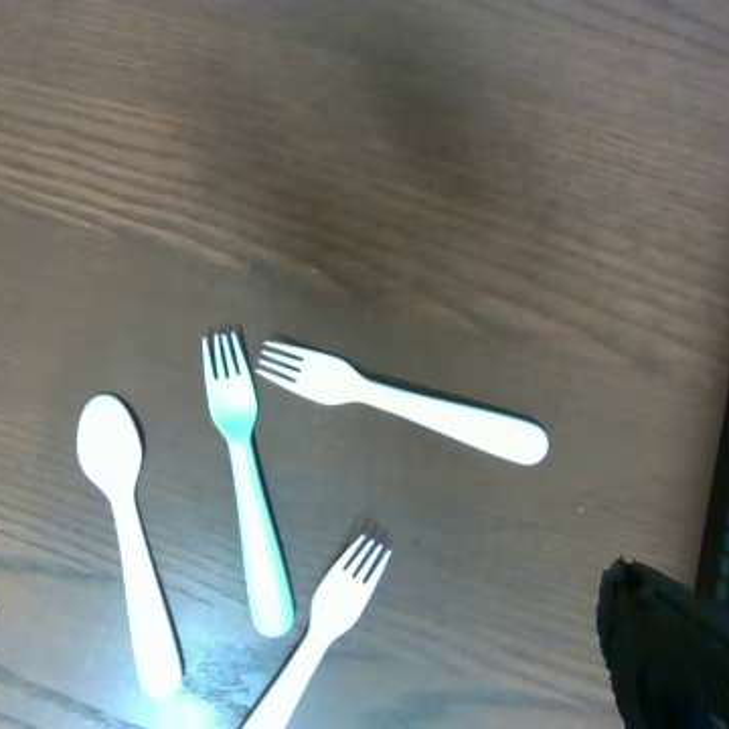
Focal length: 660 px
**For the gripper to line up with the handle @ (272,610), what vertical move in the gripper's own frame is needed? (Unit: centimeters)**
Down by 19.2 cm.

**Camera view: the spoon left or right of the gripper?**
Left.

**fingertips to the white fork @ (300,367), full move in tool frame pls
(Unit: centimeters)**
Right by 0.9 cm; down by 8.8 cm; forward by 25.3 cm.

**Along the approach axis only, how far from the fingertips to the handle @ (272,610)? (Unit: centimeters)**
About 18.0 cm.

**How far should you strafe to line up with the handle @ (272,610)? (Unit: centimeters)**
Left by 0.6 cm.

